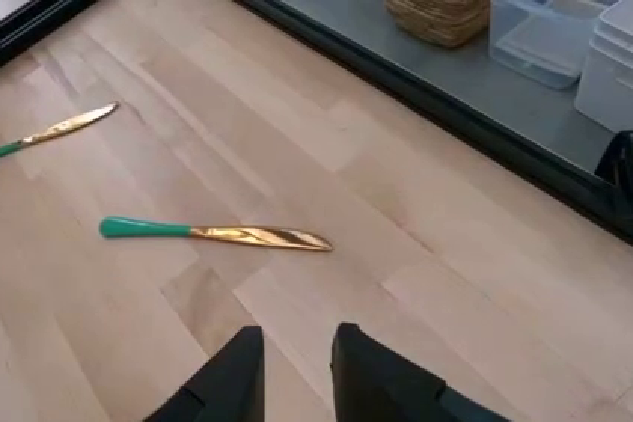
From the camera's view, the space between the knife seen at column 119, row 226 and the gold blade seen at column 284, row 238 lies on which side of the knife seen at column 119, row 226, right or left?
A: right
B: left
A
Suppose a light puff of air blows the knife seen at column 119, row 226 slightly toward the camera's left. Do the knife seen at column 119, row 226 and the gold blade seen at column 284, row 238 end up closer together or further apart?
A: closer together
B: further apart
B
